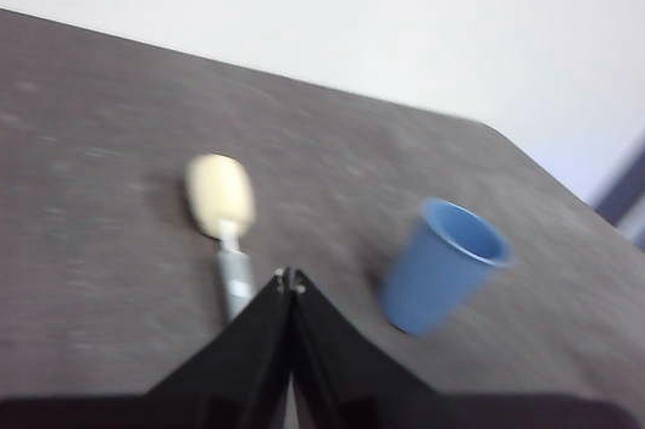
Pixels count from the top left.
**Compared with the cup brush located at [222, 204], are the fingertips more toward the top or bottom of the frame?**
bottom

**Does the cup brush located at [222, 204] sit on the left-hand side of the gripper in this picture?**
yes

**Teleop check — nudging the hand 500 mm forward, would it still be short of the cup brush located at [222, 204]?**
no

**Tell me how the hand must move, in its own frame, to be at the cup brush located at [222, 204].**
59 mm to the left, then 119 mm down, then 338 mm forward

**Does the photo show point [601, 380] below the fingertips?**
yes

